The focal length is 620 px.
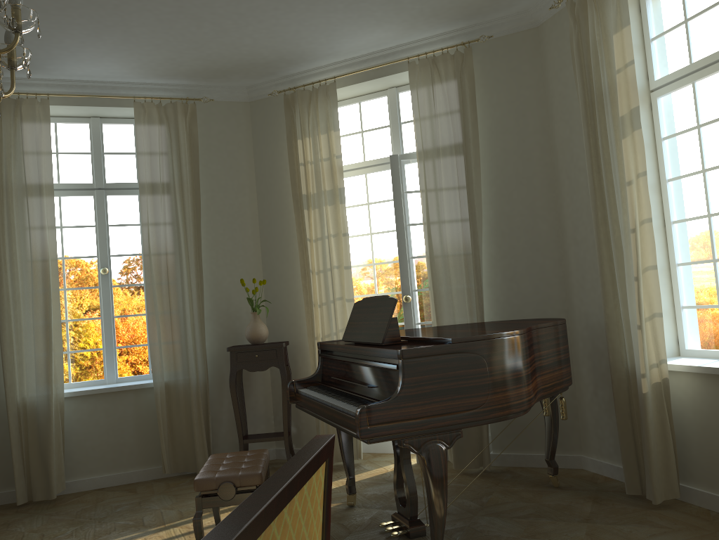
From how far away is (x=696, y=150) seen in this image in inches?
159

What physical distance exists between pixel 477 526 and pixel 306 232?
2.95 meters

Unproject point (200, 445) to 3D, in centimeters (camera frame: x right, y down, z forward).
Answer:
(-142, 156, 555)

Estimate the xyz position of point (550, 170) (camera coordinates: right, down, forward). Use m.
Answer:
(1.52, -0.79, 4.93)

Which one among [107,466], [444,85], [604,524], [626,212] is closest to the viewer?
[604,524]

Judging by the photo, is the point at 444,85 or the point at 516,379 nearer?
the point at 516,379

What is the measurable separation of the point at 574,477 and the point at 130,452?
3740mm

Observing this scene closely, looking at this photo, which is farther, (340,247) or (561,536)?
(340,247)

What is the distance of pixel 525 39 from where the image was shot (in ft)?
16.5

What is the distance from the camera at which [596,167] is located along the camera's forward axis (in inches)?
166

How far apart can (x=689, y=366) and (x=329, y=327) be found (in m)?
2.89

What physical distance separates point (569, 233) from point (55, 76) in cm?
454

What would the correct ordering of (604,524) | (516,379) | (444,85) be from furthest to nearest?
1. (444,85)
2. (604,524)
3. (516,379)

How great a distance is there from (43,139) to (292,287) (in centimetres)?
251

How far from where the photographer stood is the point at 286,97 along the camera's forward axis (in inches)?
228

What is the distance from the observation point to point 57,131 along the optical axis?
5.86 m

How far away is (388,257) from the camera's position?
5.86m

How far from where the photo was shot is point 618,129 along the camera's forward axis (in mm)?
3997

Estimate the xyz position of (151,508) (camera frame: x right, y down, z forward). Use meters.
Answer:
(-1.58, 1.80, 4.72)

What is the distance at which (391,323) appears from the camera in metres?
3.48

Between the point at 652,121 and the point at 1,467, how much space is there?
227 inches

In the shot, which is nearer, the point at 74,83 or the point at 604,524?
the point at 604,524

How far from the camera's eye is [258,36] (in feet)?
16.4
